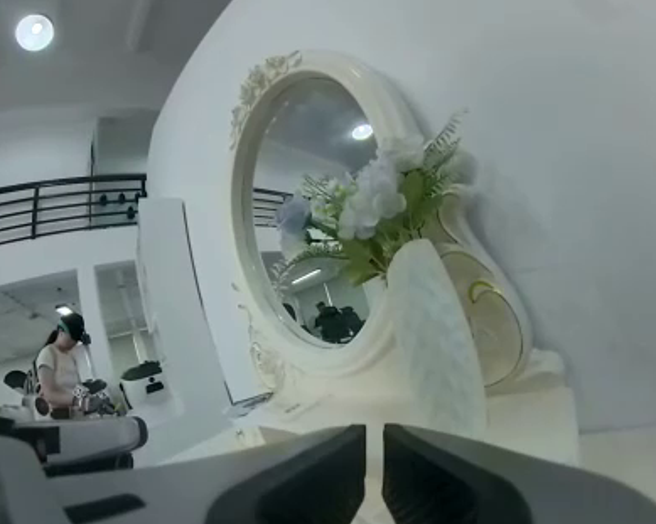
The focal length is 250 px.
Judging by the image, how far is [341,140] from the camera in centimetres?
45.0

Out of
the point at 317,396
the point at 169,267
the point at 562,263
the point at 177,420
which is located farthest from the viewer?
the point at 169,267

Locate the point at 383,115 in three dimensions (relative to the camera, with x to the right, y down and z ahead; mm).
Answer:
(72, -210, 336)

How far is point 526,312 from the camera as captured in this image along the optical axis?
0.803 feet

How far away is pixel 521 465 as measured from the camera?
46 mm

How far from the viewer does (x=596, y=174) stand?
0.177 meters

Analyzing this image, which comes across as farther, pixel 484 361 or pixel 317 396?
pixel 317 396

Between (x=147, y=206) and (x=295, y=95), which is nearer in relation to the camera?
(x=295, y=95)

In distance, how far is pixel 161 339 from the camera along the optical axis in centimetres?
115.6

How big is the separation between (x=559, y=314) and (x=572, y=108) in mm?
240

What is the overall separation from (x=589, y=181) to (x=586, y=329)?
16.9 cm

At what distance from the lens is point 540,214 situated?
22.9cm

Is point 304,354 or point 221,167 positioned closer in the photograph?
point 304,354

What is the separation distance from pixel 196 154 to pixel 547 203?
1.270 meters

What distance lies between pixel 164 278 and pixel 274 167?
3.379 feet

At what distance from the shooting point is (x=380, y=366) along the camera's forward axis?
37.5 cm

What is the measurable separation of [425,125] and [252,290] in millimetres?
523

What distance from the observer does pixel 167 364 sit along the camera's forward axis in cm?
114.6

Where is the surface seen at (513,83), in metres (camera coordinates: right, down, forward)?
(0.210, -0.226, 0.229)

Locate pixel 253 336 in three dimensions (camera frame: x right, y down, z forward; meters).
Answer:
(-0.202, 0.194, 0.661)

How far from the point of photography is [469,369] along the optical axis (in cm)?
18.3

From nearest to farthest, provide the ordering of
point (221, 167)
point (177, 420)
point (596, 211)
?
point (596, 211) → point (221, 167) → point (177, 420)

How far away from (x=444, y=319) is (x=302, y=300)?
1.284ft
